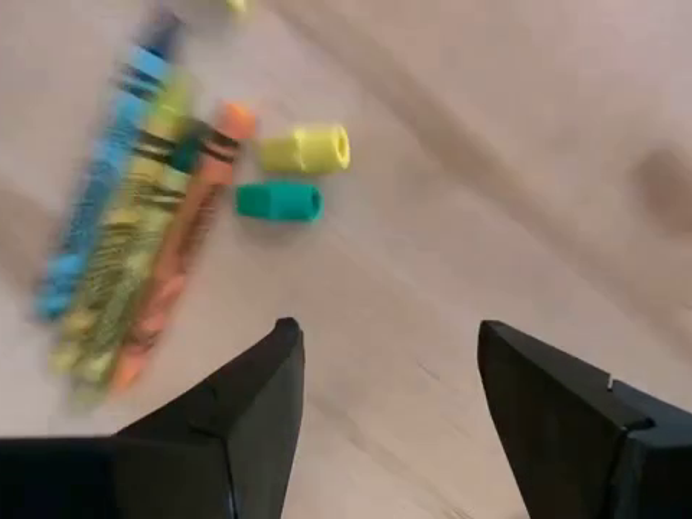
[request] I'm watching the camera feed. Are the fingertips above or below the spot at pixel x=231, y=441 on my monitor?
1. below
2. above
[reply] 2
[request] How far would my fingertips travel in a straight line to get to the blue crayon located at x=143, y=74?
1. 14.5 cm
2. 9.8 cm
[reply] 2
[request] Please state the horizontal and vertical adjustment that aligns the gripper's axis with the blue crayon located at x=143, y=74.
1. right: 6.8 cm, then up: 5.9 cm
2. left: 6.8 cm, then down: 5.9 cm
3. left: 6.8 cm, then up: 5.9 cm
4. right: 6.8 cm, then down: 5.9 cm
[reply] 3
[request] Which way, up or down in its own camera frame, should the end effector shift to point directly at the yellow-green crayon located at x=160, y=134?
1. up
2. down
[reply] 1
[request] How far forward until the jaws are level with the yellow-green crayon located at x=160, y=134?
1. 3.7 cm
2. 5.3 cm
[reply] 1
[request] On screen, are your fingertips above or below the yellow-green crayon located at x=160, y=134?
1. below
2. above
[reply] 1
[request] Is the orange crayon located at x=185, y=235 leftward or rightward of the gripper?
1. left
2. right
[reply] 1
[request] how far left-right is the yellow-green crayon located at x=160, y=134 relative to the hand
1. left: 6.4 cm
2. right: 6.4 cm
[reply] 1
